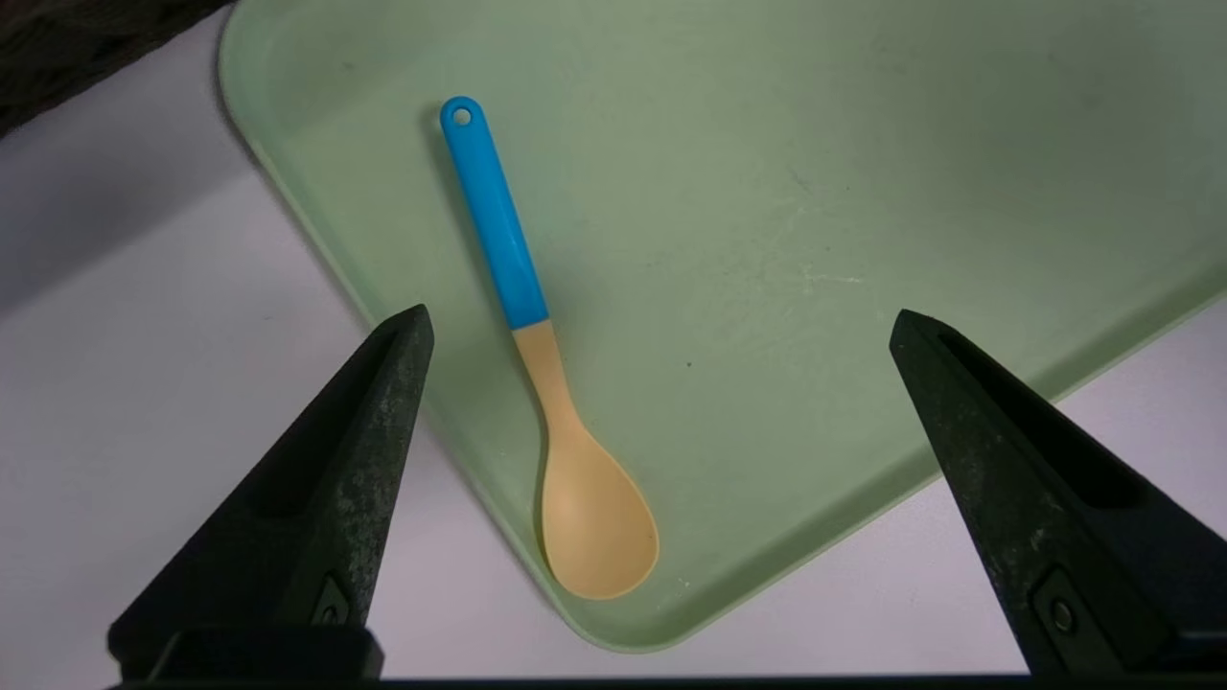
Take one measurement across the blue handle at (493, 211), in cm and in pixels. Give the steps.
Physical size ≈ 7.7 cm
Endpoints: (455, 97), (531, 324)
Size in pixels = √((531 - 455)² + (324 - 97)²) = 239 px
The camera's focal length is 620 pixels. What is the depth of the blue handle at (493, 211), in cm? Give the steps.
Depth = focal length · physical size / size in pixels = 620 · 7.7 / 239 = 20.0 cm
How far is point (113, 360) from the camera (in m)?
0.21
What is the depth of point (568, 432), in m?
0.22
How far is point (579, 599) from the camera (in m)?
0.24
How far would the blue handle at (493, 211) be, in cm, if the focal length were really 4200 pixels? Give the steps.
Depth = focal length · physical size / size in pixels = 4200 · 7.7 / 239 = 135.3 cm
